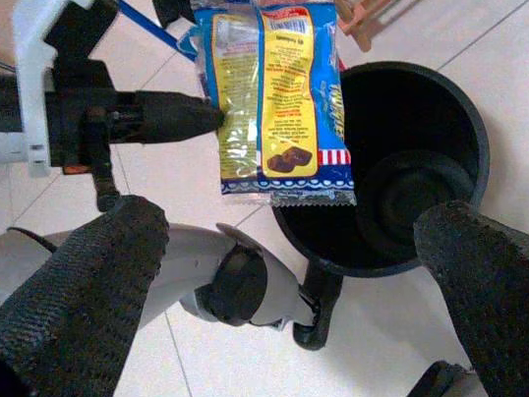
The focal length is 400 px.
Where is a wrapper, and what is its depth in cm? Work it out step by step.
Position in the image: (277, 94)
Edges: (214, 105), (341, 92)
Size in the image = √((341 - 214)² + (105 - 92)²) = 128 px
Physical size ≈ 9.0 cm
Depth = focal length · physical size / size in the image = 400 · 9.0 / 128 = 28.1 cm
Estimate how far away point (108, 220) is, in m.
0.08
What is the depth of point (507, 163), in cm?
62.1
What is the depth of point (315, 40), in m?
0.28
